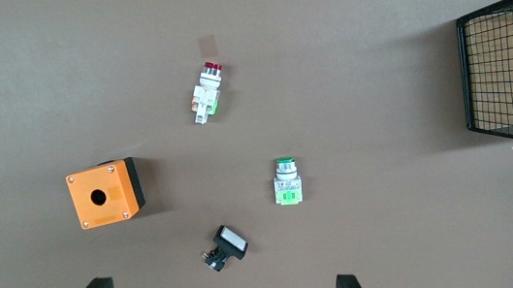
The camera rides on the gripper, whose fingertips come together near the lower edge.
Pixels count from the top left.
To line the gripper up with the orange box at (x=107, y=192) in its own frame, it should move 18.0 cm left and 3.2 cm down.
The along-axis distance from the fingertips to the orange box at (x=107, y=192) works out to 32.8 cm.
